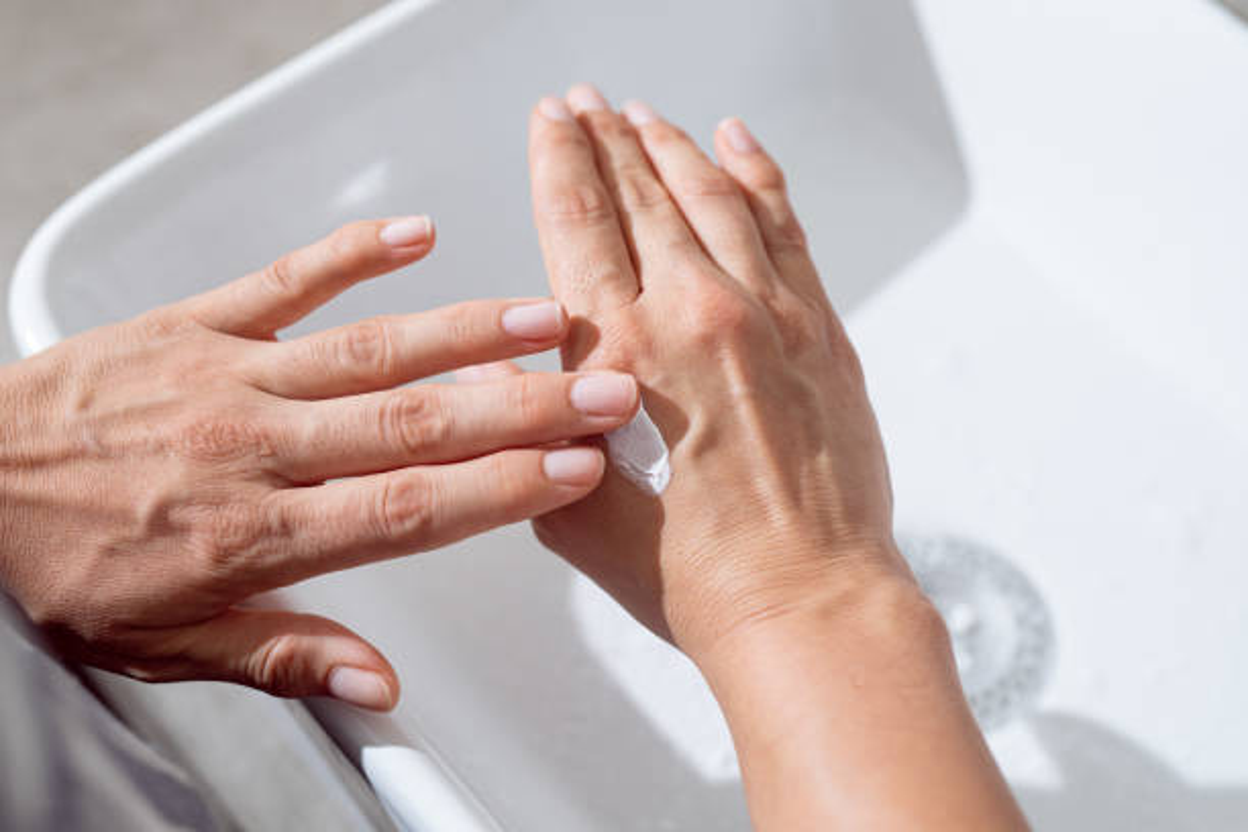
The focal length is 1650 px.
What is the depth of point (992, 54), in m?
0.62
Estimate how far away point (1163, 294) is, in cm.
60.1
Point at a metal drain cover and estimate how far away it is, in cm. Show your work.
Location: (985, 622)
Opposite edges: (943, 537), (1028, 708)
Size in the image = √((1028 − 943)² + (708 − 537)²) = 191 px
Physical size ≈ 6.5 cm
Distance = focal length × physical size ÷ size in the image = 1650 × 6.5 ÷ 191 = 56.2 cm
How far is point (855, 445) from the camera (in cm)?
47.0
